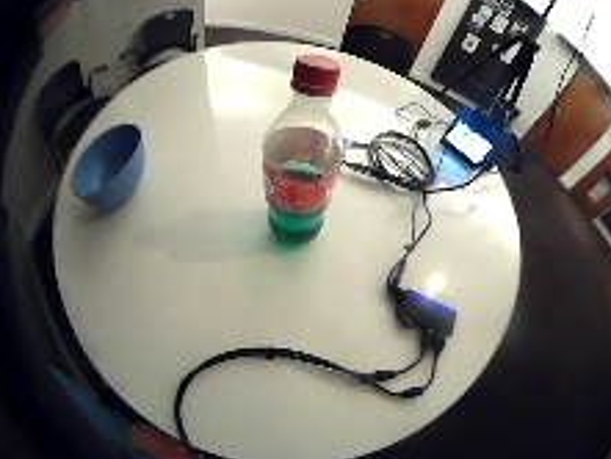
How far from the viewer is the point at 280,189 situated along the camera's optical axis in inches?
8.17

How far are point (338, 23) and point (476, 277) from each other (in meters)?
3.92

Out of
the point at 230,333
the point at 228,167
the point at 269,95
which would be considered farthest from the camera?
the point at 269,95

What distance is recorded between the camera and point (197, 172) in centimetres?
34.9

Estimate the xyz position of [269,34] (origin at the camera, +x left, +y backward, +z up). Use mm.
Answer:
(834, -2643, 3192)

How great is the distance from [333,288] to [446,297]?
18.1 cm

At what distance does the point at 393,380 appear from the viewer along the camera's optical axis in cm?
21.9

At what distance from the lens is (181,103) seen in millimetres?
444

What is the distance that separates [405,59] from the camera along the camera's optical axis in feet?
3.25

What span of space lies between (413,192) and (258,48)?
810 mm

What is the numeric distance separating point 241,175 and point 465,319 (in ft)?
1.44

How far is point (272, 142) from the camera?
0.18 m

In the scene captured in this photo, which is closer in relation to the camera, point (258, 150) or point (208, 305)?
point (208, 305)

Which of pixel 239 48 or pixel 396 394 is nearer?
pixel 396 394

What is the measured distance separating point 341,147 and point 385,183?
0.23 meters

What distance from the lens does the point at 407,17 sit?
1.75 meters

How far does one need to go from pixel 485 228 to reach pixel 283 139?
1.440 ft

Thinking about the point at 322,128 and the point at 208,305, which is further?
the point at 208,305

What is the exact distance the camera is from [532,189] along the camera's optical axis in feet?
5.05

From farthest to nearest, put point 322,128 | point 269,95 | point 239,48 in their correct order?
point 239,48 → point 269,95 → point 322,128

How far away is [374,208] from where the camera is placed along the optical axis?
0.34 m

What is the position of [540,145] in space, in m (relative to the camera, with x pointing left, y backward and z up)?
(-3.794, -1.805, 1.342)

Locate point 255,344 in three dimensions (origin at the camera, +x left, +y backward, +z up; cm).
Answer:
(6.5, -24.0, -13.8)
